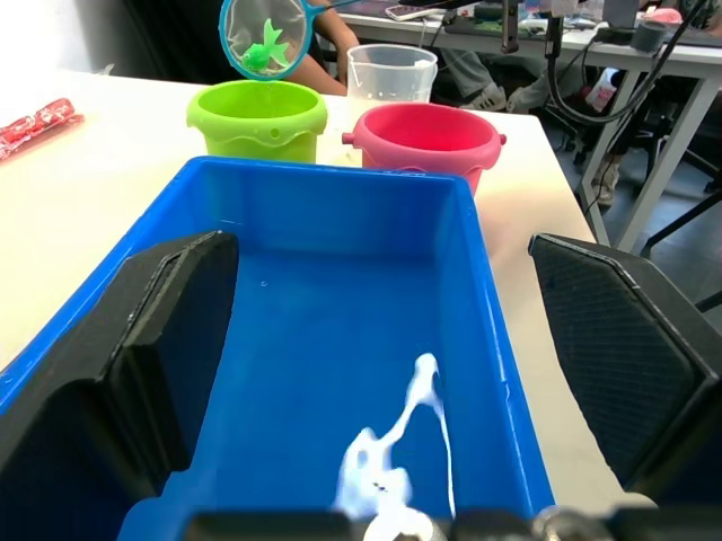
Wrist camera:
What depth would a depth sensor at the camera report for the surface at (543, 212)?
0.434 m

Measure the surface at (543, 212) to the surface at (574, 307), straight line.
0.384 m

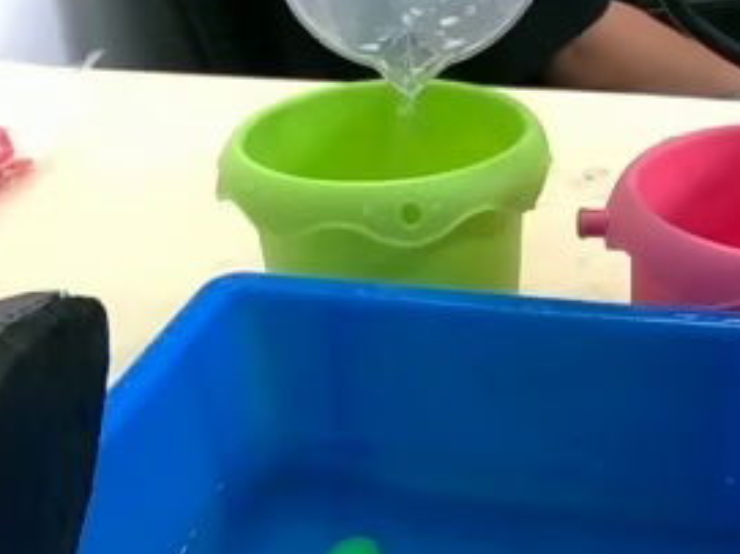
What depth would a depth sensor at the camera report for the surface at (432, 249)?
0.338 m

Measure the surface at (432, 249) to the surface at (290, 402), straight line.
0.066 m

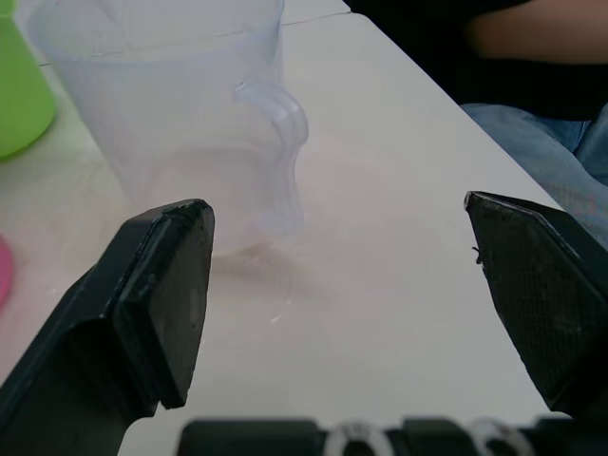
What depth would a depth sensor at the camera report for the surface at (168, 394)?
0.066 m

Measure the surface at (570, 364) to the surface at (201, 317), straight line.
0.069 m

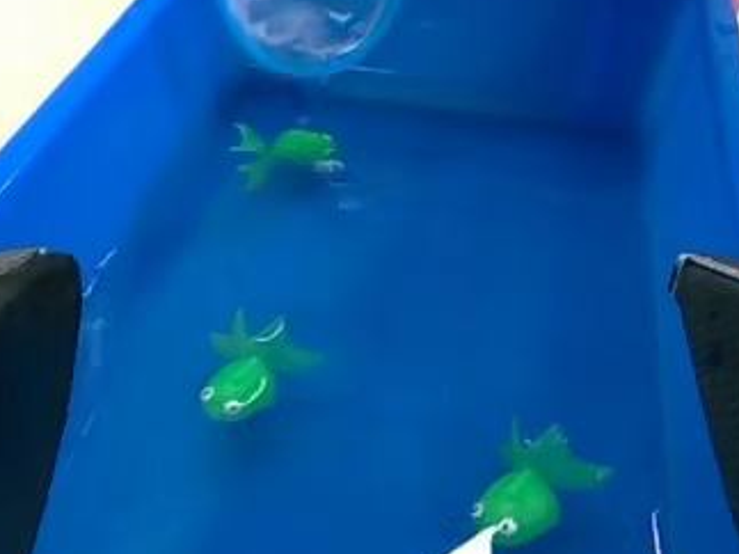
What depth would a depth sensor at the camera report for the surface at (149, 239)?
0.296 m

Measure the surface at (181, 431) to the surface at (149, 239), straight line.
0.083 m

